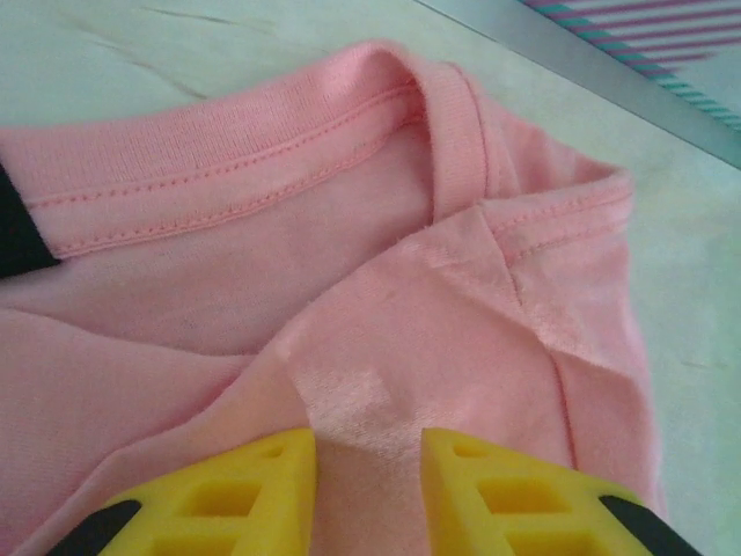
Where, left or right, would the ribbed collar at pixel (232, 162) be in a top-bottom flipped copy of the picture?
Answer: left
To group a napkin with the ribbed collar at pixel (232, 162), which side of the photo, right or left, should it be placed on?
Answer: left
